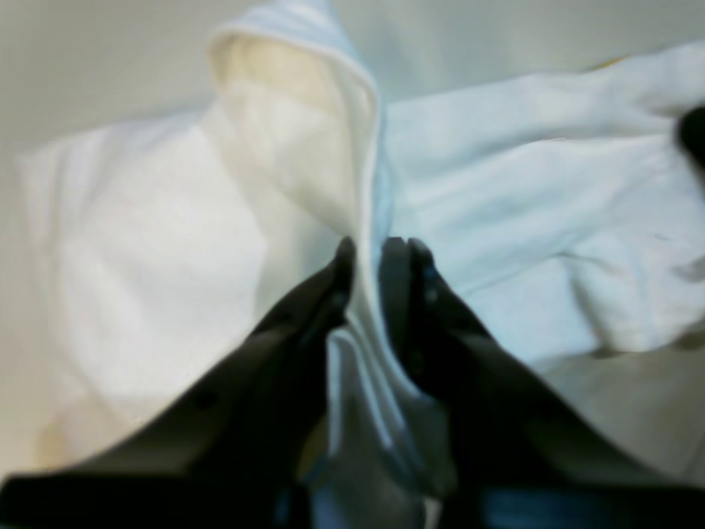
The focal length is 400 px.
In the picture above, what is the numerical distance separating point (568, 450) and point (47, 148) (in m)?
0.249

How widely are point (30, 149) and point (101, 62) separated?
55 mm

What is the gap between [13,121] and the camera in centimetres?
20.3

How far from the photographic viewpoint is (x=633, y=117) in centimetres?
23.9

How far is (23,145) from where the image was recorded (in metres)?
0.206

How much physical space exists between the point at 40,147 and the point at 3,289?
71 millimetres

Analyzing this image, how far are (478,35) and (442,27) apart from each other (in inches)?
0.90

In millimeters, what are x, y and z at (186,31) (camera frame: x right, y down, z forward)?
(-85, -121, 215)

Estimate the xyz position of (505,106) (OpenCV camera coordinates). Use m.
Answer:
(0.090, -0.093, 0.229)

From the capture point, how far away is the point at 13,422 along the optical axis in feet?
0.665

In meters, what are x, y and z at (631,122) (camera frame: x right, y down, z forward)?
(0.177, -0.090, 0.238)

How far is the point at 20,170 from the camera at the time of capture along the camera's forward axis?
0.675 feet

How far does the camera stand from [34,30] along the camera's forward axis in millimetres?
199

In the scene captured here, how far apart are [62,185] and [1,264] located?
0.158 feet

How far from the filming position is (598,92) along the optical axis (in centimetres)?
23.6

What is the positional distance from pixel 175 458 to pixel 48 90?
0.719 ft

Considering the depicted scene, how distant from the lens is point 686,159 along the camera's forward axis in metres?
0.240

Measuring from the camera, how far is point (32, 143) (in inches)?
8.11
